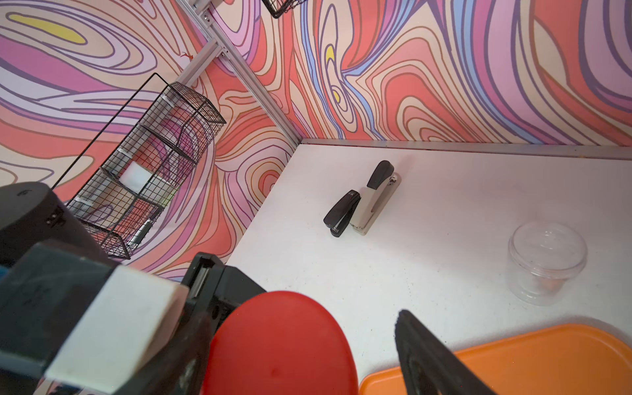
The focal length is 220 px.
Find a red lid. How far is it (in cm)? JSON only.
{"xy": [280, 341], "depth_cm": 9.3}
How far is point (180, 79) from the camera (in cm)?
57.4
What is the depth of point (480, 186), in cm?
39.5
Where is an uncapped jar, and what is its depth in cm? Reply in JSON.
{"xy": [547, 264], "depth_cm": 21.8}
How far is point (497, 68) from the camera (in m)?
0.345
